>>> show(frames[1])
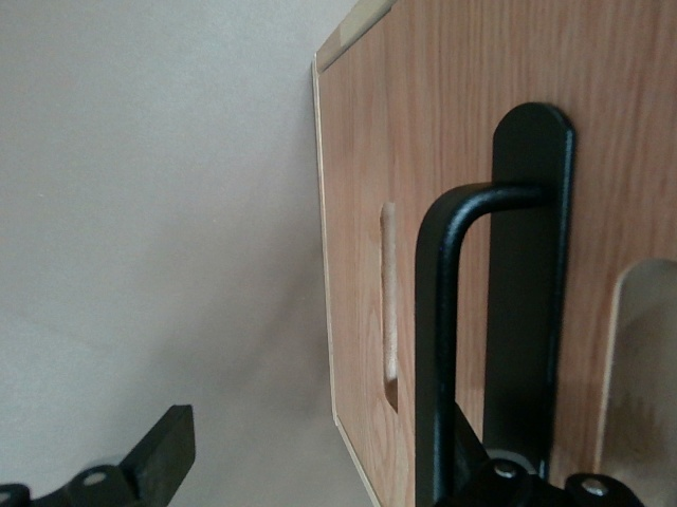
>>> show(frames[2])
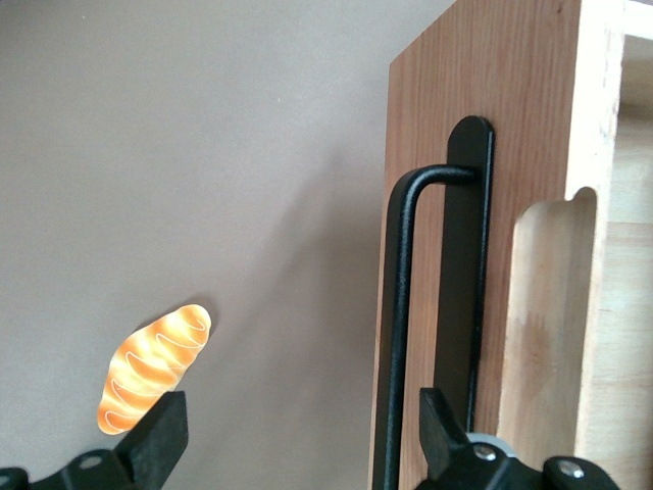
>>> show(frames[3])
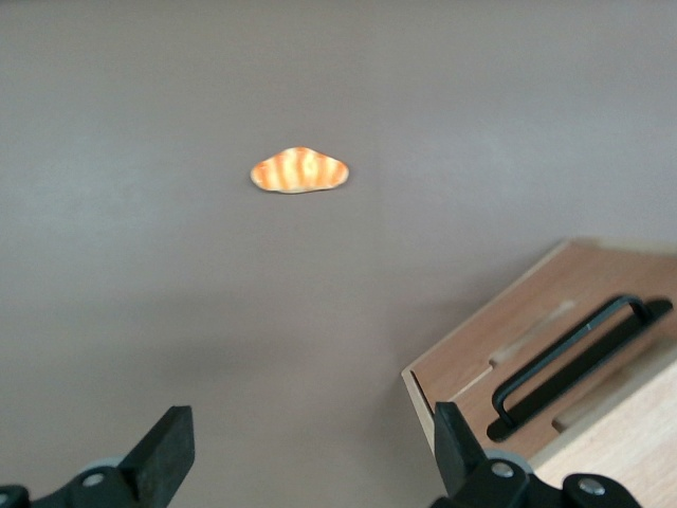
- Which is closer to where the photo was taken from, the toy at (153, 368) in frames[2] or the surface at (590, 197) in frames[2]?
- the surface at (590, 197) in frames[2]
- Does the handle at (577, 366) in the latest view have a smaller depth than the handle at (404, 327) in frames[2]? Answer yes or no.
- no
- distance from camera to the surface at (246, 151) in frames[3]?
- approx. 60.5 cm
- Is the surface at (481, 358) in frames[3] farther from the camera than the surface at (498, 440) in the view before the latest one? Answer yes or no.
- yes
